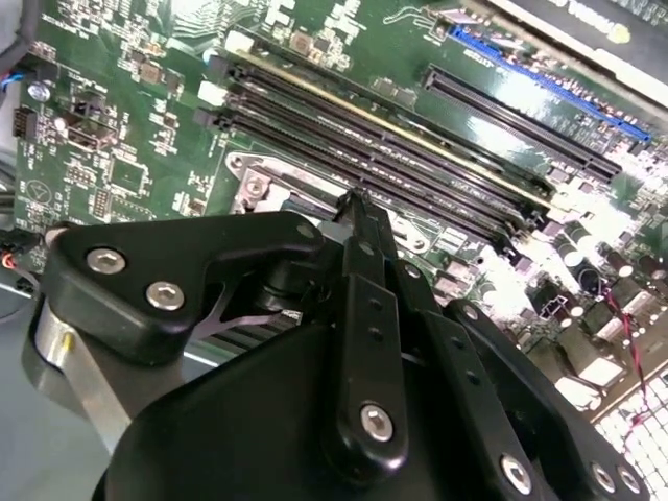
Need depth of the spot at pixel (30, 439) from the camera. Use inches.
7.0in
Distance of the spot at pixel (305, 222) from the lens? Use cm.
12.0cm
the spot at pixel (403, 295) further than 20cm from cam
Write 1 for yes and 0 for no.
0
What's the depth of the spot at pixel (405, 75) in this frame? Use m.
0.165m
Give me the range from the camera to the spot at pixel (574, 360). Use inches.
8.2in
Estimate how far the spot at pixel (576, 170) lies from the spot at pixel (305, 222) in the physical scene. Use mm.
132mm
